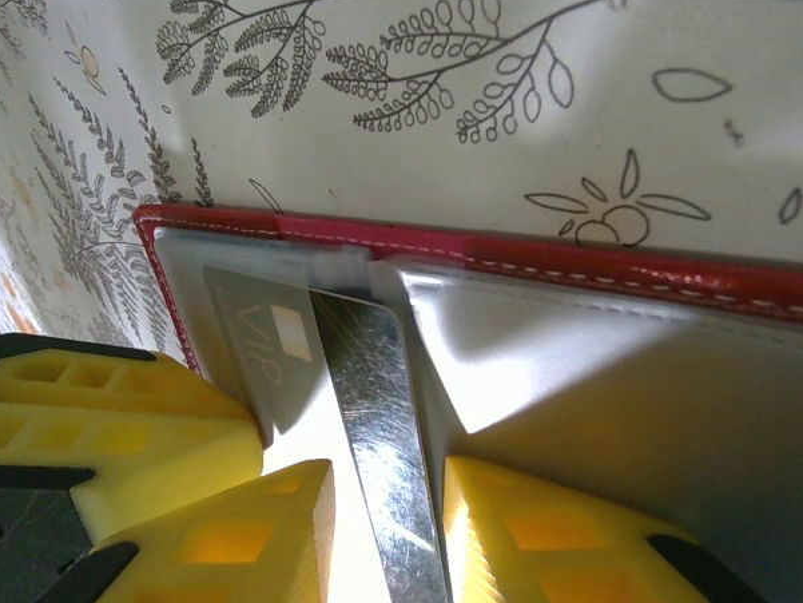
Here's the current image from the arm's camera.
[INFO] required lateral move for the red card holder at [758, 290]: right
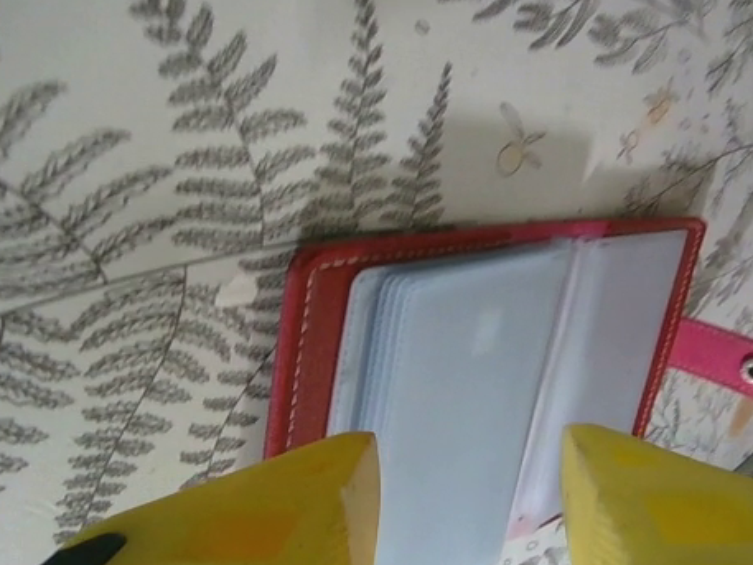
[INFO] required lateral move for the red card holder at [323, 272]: left
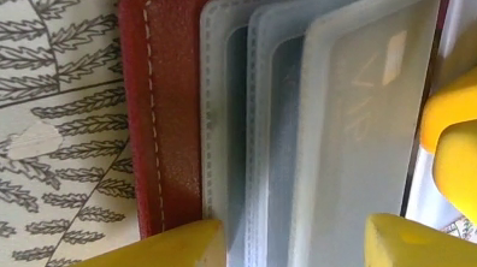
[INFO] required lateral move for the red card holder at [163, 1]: left
